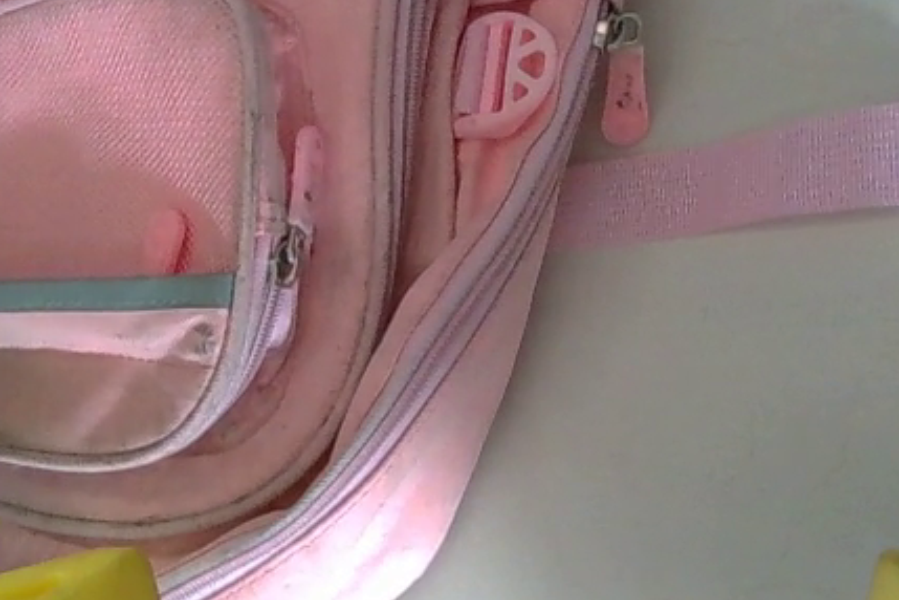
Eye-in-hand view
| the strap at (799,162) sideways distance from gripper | 7.6 cm to the right |
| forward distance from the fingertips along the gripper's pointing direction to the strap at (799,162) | 14.2 cm |
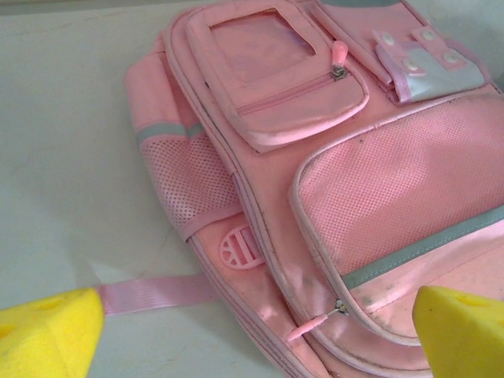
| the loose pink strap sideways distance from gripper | 9.1 cm to the left |
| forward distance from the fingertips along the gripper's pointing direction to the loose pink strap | 12.8 cm |
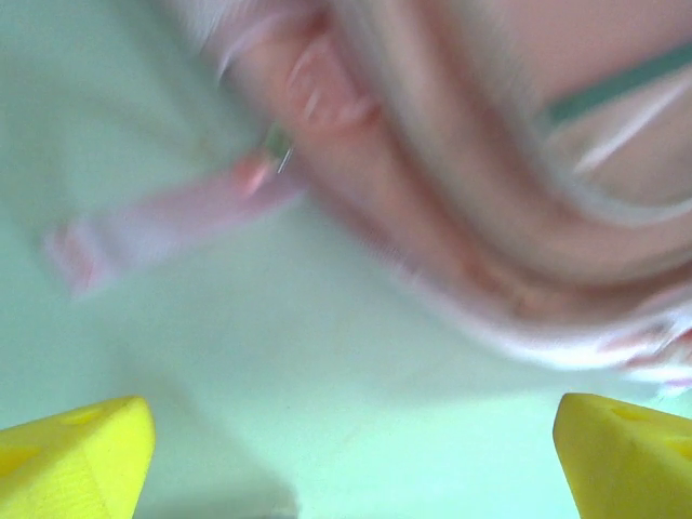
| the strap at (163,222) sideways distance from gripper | 8.3 cm to the left |
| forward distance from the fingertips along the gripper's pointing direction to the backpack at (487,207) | 8.8 cm |
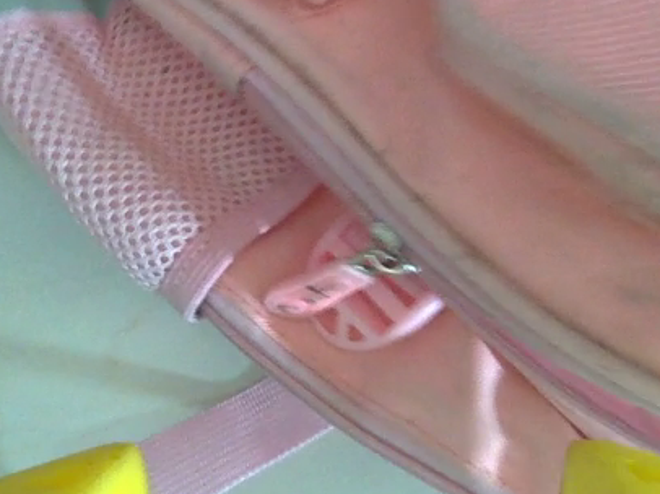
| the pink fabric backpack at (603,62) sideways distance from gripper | 5.6 cm to the right |
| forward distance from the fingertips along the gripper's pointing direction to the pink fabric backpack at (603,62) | 7.9 cm |
